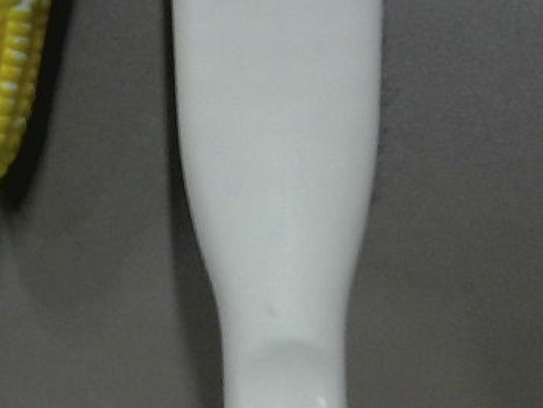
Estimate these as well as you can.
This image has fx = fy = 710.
1. ok so the spot at <539, 230> and the spot at <315, 19>, which one is further away from the camera in this shot
a) the spot at <539, 230>
b) the spot at <315, 19>
a
2. In terms of distance to the camera, which is greater: the spot at <295, 355> or the spot at <514, 111>?
a) the spot at <514, 111>
b) the spot at <295, 355>
a
3. Give the depth of the spot at <321, 224> relative to the camera.
a) 9.3 in
b) 5.2 in
b
4. Give me the direct distance from the spot at <131, 301> to the spot at <295, 355>.
a) 1.8 in
b) 5.9 in
c) 3.2 in
c
5. So how far away from us is the spot at <220, 215> in this picture?
a) 0.7 in
b) 2.7 in
c) 5.2 in
d) 1.4 in
c
6. How far away does the spot at <131, 301> sit from the point where this was shot?
a) 16.7 in
b) 7.9 in
b
